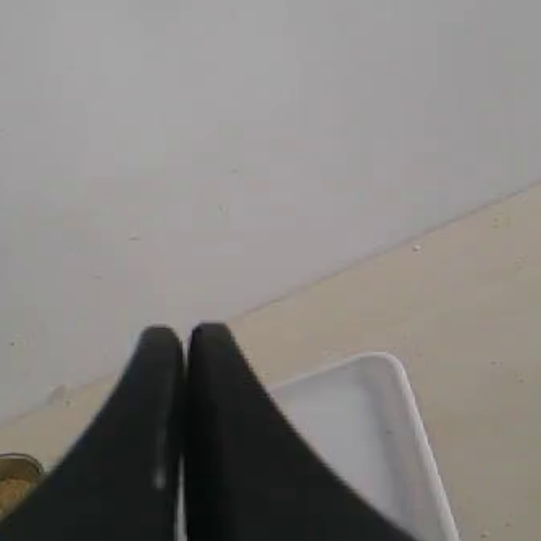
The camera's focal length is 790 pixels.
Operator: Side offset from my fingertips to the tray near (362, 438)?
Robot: Right 10.9 cm.
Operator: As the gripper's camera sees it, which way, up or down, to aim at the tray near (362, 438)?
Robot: Down.
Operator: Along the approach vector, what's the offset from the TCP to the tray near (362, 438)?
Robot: About 29.4 cm.
